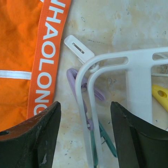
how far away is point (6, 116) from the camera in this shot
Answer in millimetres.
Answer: roughly 197 millimetres
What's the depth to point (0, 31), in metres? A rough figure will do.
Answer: roughly 0.18 metres
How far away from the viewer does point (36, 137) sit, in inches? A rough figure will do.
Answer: roughly 3 inches
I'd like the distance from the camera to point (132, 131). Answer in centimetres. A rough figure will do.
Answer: roughly 8 centimetres
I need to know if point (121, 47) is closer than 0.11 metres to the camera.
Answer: no
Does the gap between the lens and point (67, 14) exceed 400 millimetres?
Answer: no
